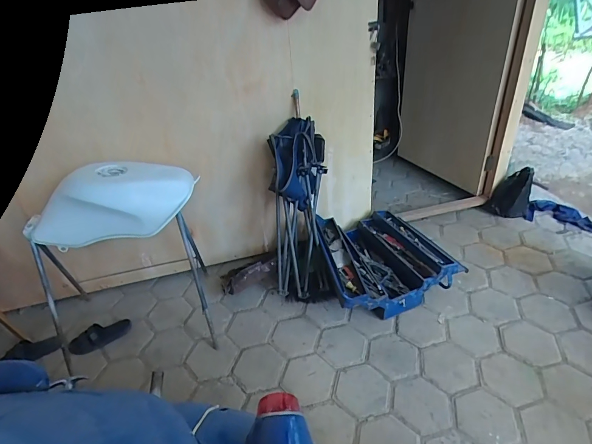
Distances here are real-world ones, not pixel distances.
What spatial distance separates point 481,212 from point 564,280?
0.579 metres

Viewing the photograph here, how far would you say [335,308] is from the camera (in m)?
1.628

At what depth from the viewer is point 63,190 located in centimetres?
133.3

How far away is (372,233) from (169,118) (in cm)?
111.0

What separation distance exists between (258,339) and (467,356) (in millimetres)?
826

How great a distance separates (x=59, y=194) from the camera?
132.4 centimetres

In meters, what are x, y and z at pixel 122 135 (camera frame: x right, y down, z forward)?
(-0.780, -0.387, 1.648)

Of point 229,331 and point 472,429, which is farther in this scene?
point 229,331

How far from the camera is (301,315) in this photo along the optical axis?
1613 millimetres

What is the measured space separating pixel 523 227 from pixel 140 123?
2.042 m

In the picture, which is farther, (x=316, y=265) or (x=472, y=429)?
(x=316, y=265)

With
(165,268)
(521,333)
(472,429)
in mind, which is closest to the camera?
(472,429)

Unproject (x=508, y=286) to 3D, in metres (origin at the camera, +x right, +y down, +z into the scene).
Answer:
(0.953, 0.290, 1.646)

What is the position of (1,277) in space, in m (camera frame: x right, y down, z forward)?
(-1.436, 0.271, 1.788)

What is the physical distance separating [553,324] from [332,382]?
0.940 m

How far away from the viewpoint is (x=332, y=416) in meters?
1.250

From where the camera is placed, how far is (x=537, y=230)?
6.607 feet

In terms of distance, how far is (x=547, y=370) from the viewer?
1.334 m

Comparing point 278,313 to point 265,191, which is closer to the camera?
point 278,313

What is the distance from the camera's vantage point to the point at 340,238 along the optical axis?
1.774 meters

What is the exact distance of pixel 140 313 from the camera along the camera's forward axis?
67.82 inches

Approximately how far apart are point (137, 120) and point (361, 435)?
150.2 cm

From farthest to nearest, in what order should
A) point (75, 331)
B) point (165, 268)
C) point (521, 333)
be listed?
point (165, 268) > point (75, 331) > point (521, 333)
